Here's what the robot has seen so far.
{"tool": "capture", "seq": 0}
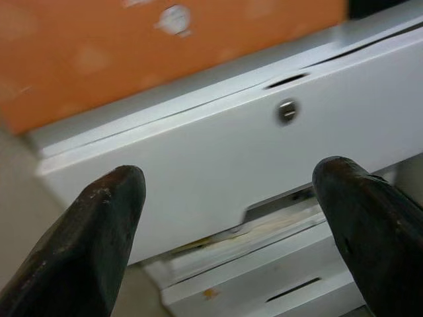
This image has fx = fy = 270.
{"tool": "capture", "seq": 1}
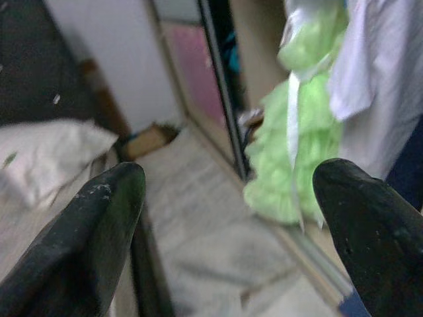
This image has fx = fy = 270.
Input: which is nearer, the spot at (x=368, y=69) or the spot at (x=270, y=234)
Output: the spot at (x=368, y=69)
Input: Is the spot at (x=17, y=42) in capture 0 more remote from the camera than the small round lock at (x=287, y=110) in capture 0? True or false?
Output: false
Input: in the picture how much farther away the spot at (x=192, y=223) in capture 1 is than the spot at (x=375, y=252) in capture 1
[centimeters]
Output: 97.7 cm
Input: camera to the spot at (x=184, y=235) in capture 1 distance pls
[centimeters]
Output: 100.0 cm
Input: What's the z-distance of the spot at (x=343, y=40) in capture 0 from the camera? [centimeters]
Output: 22.6 cm
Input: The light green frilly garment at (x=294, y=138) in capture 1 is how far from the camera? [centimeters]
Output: 64.5 cm
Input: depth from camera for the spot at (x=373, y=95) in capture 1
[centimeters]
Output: 43.0 cm
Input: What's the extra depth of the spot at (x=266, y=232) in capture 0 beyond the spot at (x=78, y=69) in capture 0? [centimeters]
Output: 22.5 cm
